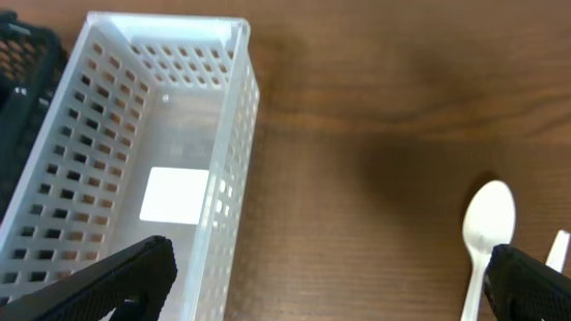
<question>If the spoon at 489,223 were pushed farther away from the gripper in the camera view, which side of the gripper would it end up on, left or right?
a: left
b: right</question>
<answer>b</answer>
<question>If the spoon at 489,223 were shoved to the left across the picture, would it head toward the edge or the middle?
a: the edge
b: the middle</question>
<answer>b</answer>
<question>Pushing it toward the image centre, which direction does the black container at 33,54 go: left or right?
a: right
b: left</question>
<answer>a</answer>
